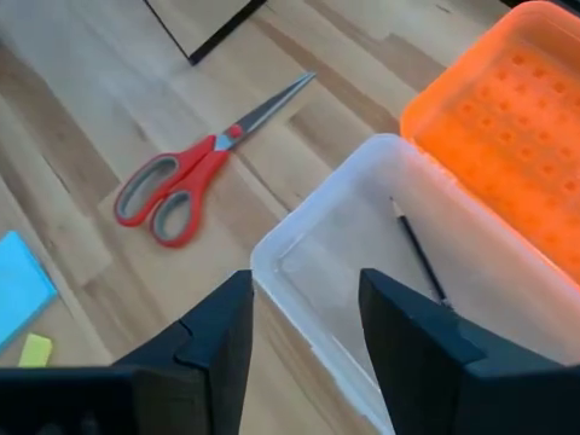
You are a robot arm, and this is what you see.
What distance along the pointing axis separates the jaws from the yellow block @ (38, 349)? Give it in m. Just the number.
0.160

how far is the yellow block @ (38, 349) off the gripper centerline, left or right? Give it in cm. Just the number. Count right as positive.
-20.3

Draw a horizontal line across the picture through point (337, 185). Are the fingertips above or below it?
below

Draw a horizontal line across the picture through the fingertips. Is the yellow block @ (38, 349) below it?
yes

